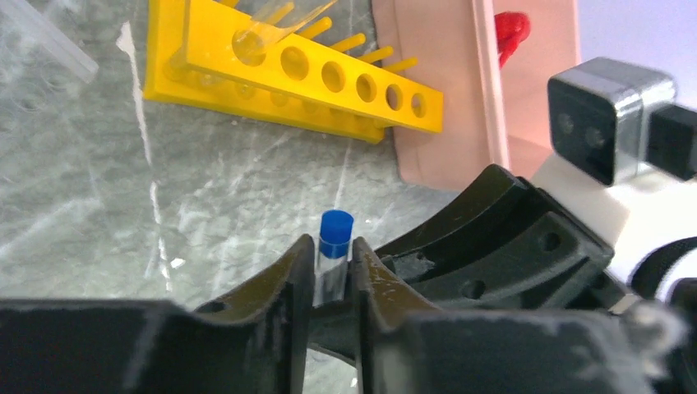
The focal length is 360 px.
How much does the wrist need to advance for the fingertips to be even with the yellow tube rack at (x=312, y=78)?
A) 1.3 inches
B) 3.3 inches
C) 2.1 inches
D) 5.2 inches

D)

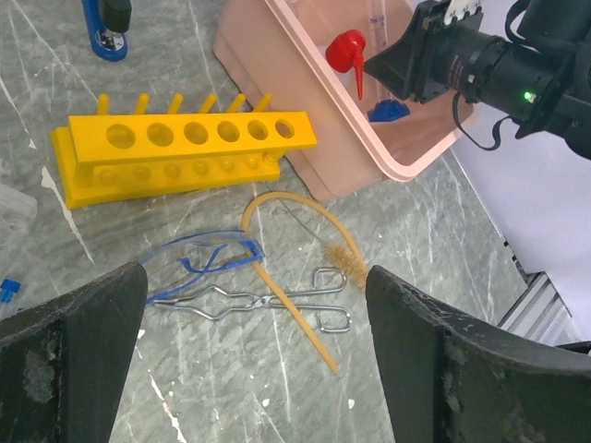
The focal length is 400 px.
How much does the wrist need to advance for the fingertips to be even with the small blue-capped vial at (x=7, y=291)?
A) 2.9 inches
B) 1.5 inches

A)

